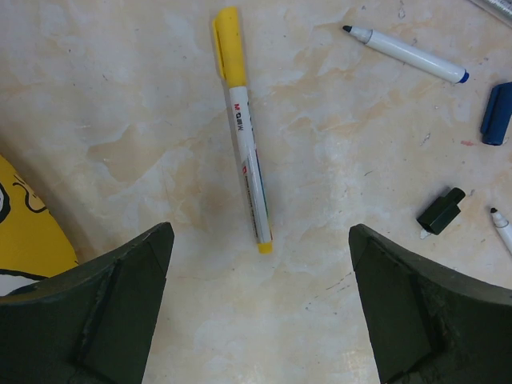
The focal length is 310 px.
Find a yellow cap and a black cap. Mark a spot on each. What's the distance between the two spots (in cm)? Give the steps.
Yellow cap: at (226, 28), depth: about 17.0 cm
Black cap: at (436, 218), depth: about 20.2 cm
Gap in the image plane: about 17.0 cm
Depth gap = 20.2 - 17.0 = 3.2 cm
Straight-line distance = sqrt(gap in the image plane^2 + depth gap^2) = sqrt(17.0^2 + 3.2^2) = 17.3 cm
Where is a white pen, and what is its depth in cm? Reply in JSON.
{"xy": [382, 43], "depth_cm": 18.6}
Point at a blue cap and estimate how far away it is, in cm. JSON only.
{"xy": [498, 112], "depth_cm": 20.2}
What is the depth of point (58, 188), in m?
0.177
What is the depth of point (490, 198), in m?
0.220
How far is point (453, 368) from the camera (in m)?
0.071
